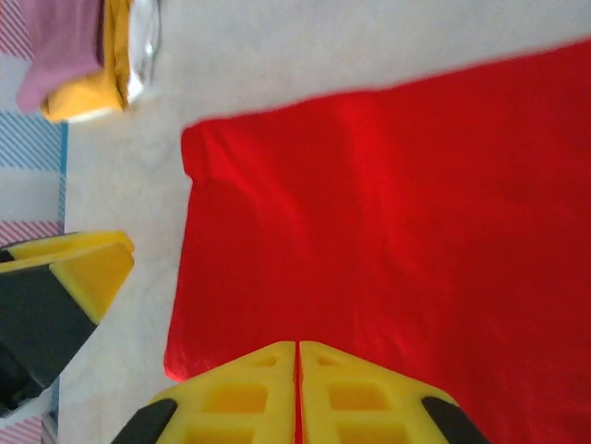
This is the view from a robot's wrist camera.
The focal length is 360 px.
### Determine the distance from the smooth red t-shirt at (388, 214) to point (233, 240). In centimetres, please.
~11.4 cm

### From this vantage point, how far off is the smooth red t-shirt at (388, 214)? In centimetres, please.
~18.1 cm

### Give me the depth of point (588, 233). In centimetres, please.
~12.8 cm

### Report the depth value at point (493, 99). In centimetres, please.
~15.5 cm

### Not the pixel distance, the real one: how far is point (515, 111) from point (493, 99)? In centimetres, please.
~1.1 cm

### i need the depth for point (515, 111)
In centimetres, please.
~14.9 cm

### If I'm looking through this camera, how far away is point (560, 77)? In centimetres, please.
~14.0 cm

